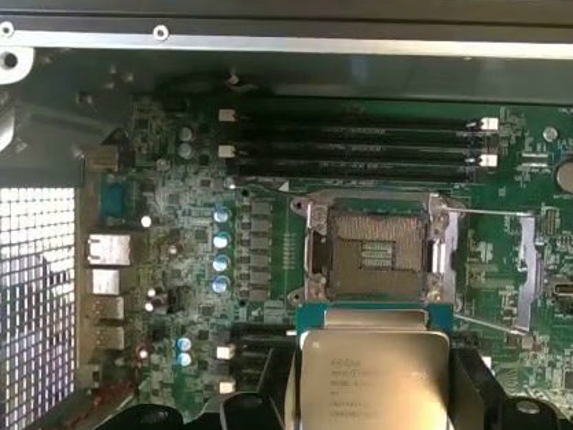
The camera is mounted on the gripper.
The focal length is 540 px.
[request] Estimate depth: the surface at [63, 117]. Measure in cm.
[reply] Depth: 23.7 centimetres.
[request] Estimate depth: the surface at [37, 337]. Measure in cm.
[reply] Depth: 25.9 centimetres.
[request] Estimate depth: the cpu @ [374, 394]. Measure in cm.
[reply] Depth: 13.9 centimetres.
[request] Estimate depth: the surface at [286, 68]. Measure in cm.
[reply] Depth: 25.7 centimetres.
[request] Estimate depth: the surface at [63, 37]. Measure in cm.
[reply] Depth: 17.9 centimetres.
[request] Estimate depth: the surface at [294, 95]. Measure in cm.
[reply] Depth: 32.1 centimetres.
